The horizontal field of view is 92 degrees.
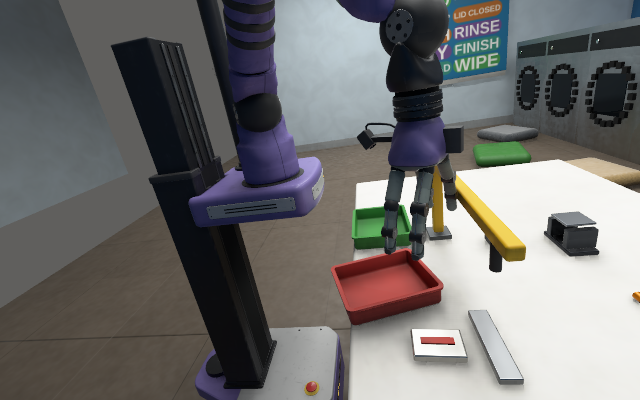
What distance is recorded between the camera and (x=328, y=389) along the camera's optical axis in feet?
3.075

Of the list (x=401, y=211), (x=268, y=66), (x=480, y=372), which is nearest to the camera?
(x=480, y=372)

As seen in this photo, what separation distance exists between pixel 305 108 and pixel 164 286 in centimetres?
400.1

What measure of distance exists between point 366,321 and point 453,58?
17.308ft

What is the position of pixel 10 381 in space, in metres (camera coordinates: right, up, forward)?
(-1.538, -0.902, 1.528)

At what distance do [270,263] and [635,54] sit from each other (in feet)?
11.366

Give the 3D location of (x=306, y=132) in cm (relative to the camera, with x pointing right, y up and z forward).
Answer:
(-24.2, 121.0, 551.6)

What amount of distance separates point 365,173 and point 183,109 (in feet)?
10.329

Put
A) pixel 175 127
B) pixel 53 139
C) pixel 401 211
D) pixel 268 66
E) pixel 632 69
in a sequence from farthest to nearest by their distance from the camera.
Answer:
pixel 53 139 → pixel 632 69 → pixel 401 211 → pixel 175 127 → pixel 268 66

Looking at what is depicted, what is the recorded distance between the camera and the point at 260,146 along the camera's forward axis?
717 mm

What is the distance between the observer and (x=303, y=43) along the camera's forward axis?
196.12 inches

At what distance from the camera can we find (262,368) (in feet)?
3.323

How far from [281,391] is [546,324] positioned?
31.39 inches

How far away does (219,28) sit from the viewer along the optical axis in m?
0.812

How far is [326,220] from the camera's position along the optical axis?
267.5cm

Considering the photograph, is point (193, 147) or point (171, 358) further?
point (171, 358)

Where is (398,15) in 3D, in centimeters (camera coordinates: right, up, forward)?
(8.3, 19.5, 32.6)

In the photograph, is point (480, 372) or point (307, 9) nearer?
point (480, 372)

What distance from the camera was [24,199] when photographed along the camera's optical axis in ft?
14.927

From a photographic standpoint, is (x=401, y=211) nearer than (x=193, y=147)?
No

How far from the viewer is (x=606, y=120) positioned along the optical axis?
9.776ft

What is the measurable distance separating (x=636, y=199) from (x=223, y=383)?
4.150 ft

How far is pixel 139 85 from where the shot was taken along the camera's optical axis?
2.250 feet
